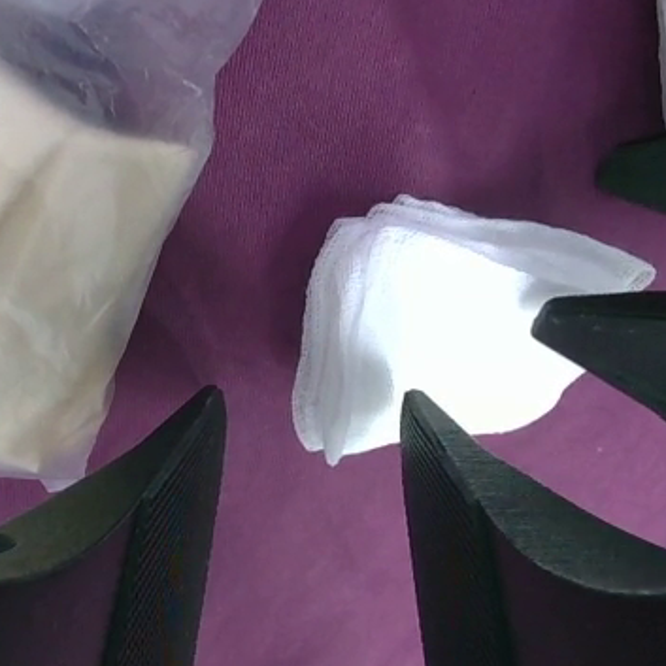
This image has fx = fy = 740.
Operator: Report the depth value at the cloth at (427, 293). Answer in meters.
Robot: 0.14 meters
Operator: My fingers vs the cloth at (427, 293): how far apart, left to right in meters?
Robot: Right by 0.02 meters
